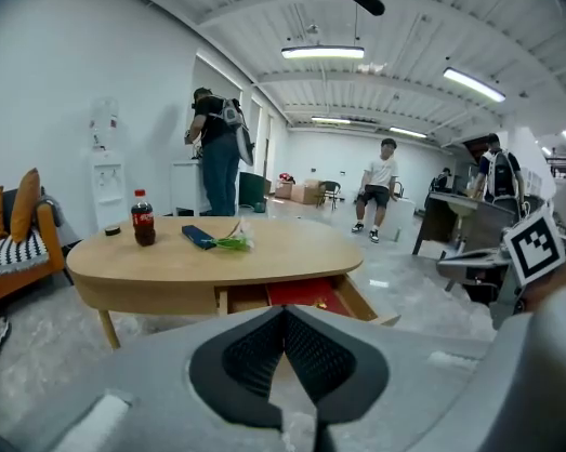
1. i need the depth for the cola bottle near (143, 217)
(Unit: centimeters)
37.5cm
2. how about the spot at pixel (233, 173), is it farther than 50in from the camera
Yes
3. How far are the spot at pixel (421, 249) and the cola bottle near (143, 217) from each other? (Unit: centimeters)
272.9cm
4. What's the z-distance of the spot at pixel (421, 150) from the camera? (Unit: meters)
4.245m
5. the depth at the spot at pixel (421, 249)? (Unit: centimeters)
183.4cm
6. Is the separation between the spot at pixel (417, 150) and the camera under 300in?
Yes
